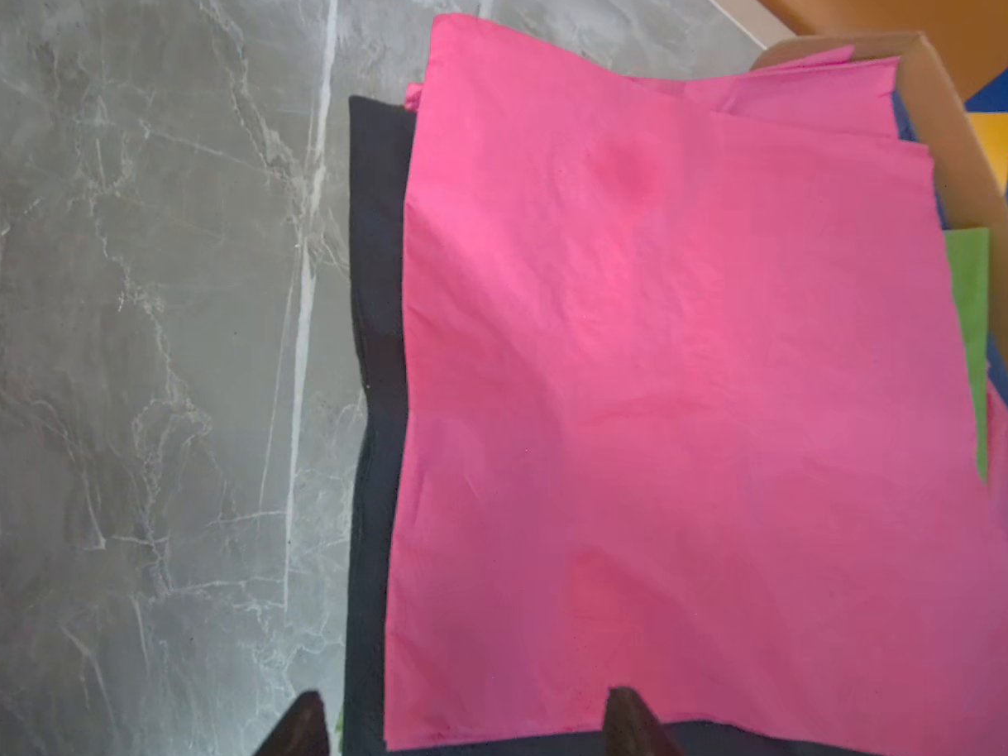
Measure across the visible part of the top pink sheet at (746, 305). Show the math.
Real span ≈ 21.6 cm
Endpoints: (729, 725), (756, 72)
Apparent span = √((756 - 729)² + (725 - 72)²) = 654 px
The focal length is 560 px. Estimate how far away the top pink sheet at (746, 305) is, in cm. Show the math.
Depth = focal length · real span / apparent span = 560 · 21.6 / 654 = 18.5 cm
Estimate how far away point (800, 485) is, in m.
0.177
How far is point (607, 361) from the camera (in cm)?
18.7
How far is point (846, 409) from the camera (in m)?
0.185
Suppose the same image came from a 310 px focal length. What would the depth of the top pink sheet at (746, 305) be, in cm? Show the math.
Depth = focal length · real span / apparent span = 310 · 21.6 / 654 = 10.2 cm
